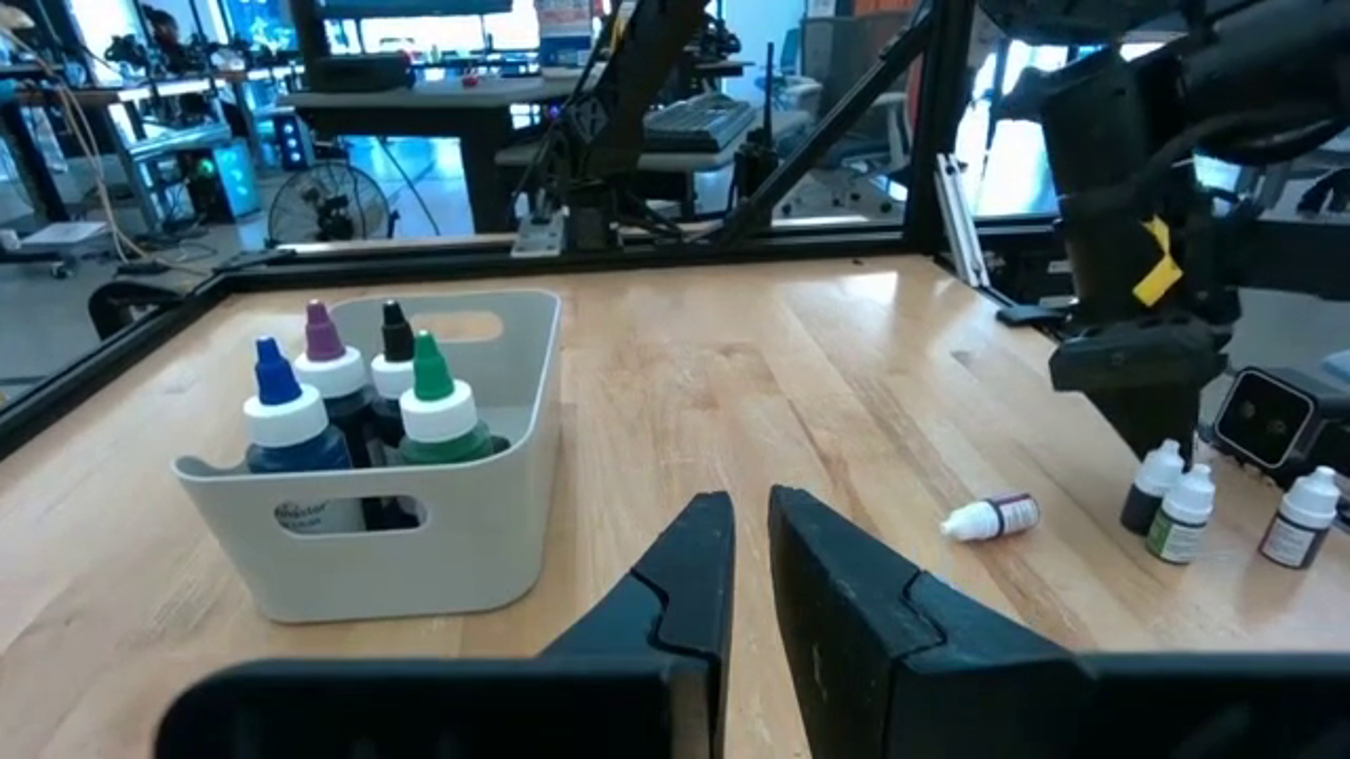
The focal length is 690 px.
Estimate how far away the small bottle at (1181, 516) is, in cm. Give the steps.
Actual size ≈ 4.6 cm
Edges: (1166, 558), (1201, 463)
Apparent size = sqrt((1201 - 1166)^2 + (558 - 463)^2) = 101 px
Depth = focal length * actual size / apparent size = 690 * 4.6 / 101 = 31.4 cm
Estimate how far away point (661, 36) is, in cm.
54.9
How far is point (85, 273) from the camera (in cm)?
343.7
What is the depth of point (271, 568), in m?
0.27
